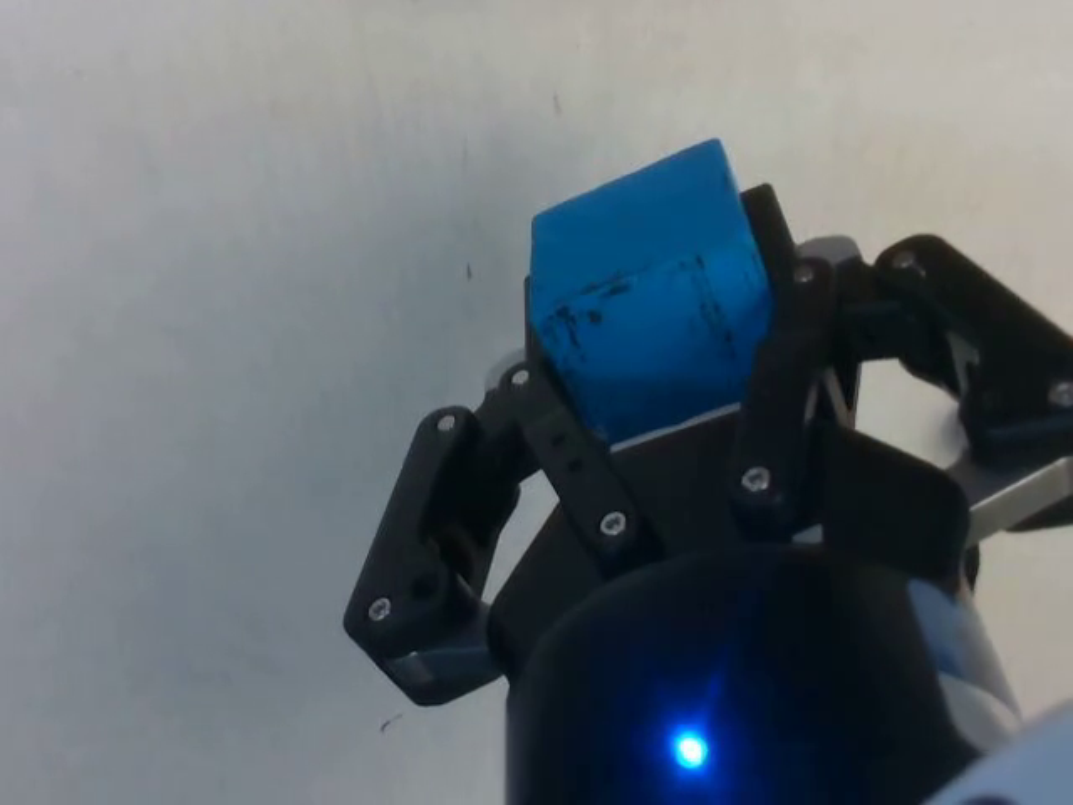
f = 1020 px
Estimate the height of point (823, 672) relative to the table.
10.9 inches.
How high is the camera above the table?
14.0 inches.
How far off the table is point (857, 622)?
10.7 inches.
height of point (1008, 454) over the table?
9.2 inches.
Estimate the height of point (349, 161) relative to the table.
0.0 inches.
